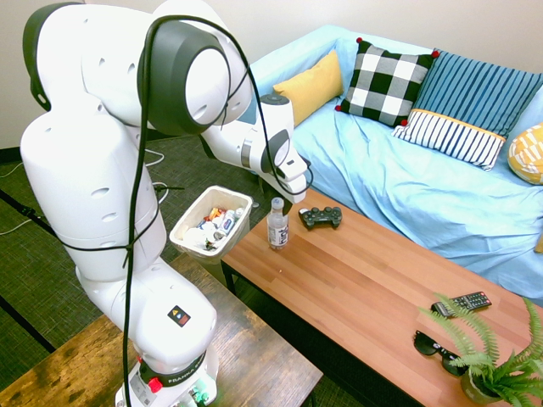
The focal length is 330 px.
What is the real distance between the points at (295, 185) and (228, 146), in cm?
19.8
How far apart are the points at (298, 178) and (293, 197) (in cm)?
4.9
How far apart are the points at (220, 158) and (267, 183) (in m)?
0.25
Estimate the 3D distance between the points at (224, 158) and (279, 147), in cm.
12.6
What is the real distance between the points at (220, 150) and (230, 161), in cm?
3.3
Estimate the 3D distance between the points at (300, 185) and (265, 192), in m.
0.18
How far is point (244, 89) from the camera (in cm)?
46.5
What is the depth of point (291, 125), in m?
0.74
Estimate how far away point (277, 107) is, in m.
0.69
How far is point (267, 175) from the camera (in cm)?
88.0
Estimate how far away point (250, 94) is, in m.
0.49
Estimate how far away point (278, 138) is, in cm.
68.0
